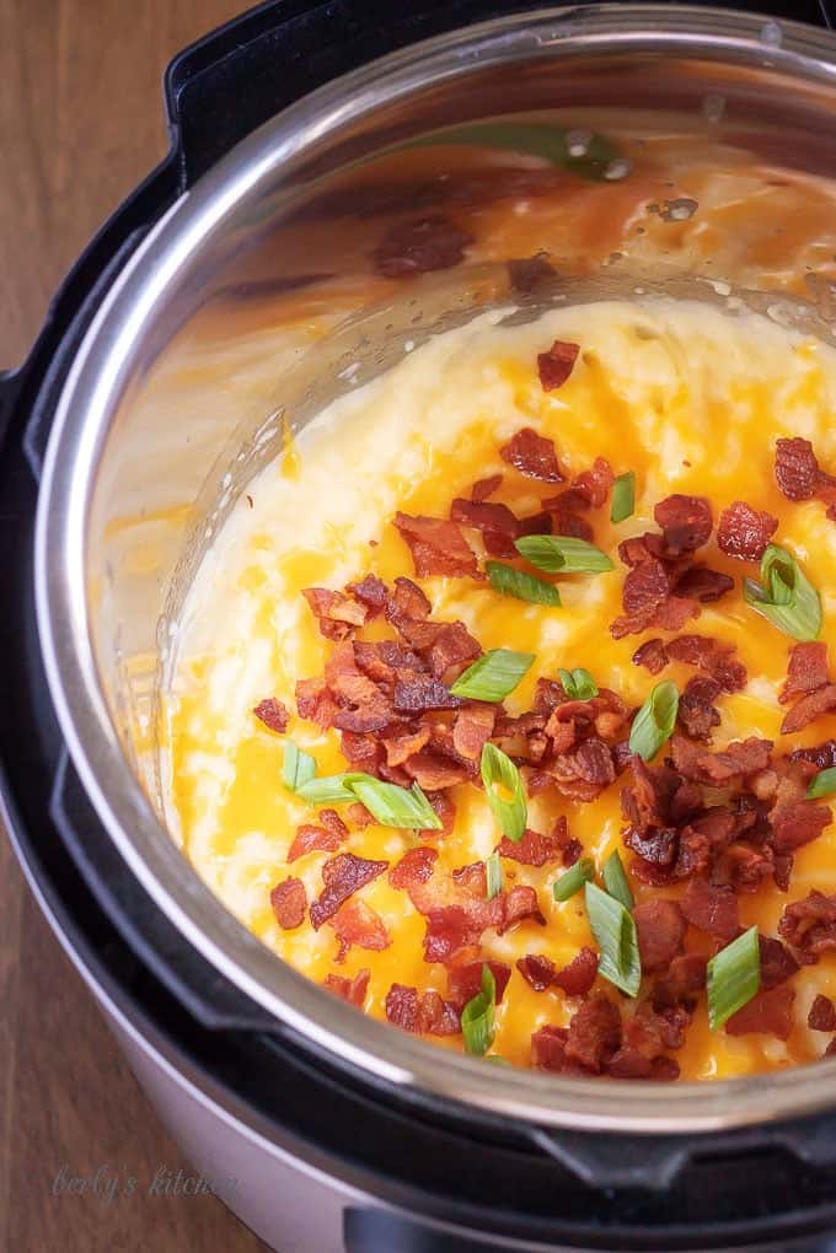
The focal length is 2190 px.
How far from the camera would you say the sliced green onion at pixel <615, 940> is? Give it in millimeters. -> 465 millimeters
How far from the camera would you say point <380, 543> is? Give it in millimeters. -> 513 millimeters
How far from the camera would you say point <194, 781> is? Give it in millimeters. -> 486 millimeters
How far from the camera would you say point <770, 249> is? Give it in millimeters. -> 524 millimeters
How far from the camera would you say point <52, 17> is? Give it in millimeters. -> 611 millimeters
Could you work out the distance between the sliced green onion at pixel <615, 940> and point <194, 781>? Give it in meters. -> 0.099 meters
